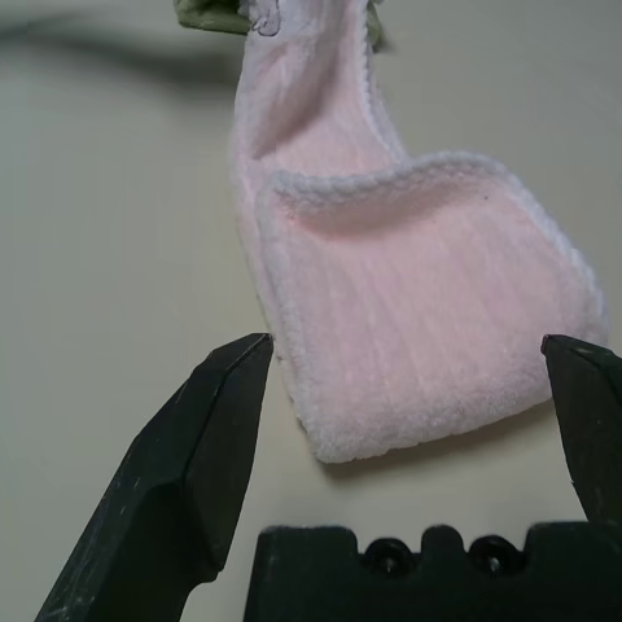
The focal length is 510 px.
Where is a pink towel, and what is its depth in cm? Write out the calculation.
Position in the image: (415, 279)
Endpoints: (247, 254), (510, 173)
Span in pixels = sqrt((510 - 247)**2 + (254 - 173)**2) = 275 px
Physical span ~ 12.4 cm
Distance = focal length * physical span / span in pixels = 510 * 12.4 / 275 = 23.0 cm
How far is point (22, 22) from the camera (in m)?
0.35
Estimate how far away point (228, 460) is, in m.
0.10
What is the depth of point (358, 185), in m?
0.21
